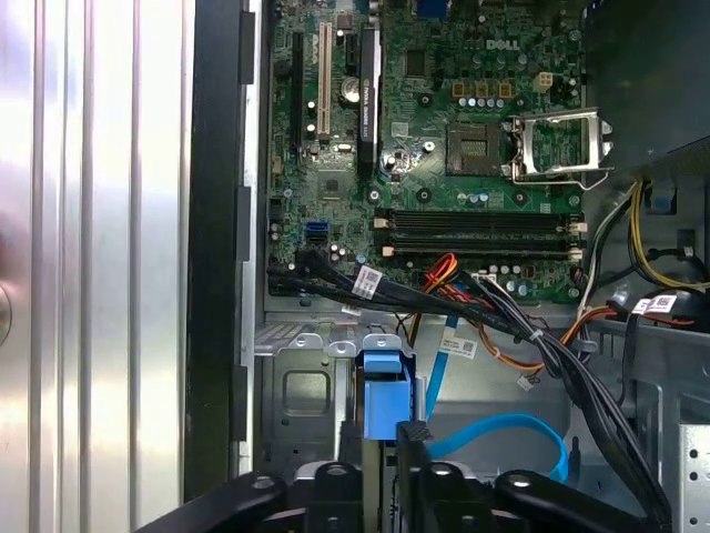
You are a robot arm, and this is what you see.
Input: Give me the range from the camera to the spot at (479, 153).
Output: 34.2 cm
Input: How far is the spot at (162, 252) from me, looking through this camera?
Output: 35.5 cm
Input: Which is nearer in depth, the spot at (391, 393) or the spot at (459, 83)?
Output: the spot at (391, 393)
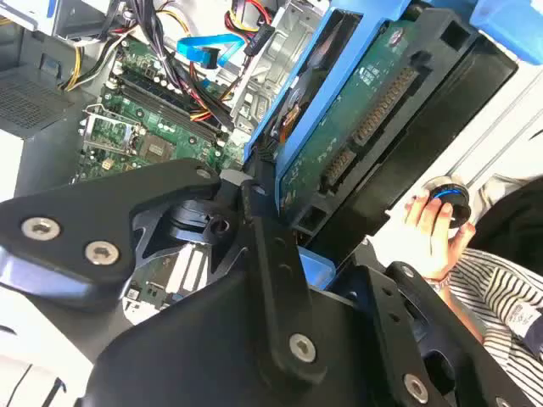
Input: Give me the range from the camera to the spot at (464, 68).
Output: 8.7 cm
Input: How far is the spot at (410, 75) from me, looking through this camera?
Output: 9.1 cm
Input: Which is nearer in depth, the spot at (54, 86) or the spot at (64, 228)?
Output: the spot at (64, 228)
